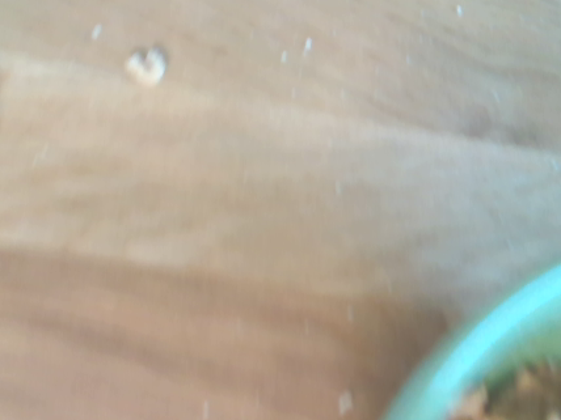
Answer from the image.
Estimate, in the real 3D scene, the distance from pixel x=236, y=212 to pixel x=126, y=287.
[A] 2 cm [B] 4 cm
[B]
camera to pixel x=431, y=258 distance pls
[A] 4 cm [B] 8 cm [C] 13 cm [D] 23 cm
[D]
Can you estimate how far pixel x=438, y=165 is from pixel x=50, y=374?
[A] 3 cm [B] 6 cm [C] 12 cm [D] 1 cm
[C]
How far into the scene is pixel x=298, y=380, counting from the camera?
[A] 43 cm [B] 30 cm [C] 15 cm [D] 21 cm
[D]
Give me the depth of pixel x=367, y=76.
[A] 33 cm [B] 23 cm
[B]
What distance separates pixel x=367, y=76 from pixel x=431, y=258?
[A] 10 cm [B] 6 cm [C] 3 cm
[B]
